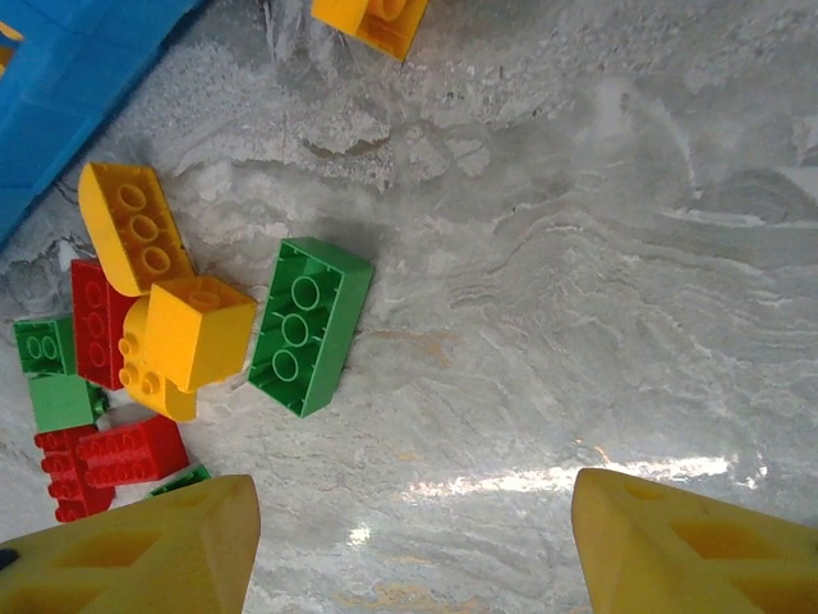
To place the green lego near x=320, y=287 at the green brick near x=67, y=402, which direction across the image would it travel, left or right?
Left.
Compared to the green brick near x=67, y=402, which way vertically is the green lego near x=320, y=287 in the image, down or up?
Up.
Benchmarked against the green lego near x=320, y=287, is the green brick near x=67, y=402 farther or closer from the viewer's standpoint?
Farther.
